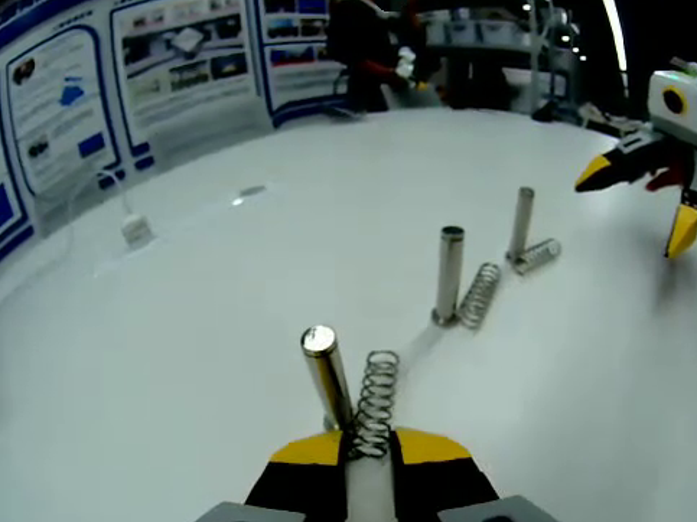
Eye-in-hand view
<question>the depth at pixel [336, 348], in centimetres?</question>
<answer>~9.3 centimetres</answer>
<question>Depth to pixel [511, 173], please. I need it in centimetres.</question>
<answer>~39.6 centimetres</answer>
<question>Not the pixel distance, the real one: how far is pixel [336, 348] from pixel [111, 341], in centimetres?</question>
<answer>~20.8 centimetres</answer>
<question>Pixel [544, 149] farther than pixel [111, 341] by, in centimetres?</question>
<answer>~38.8 centimetres</answer>
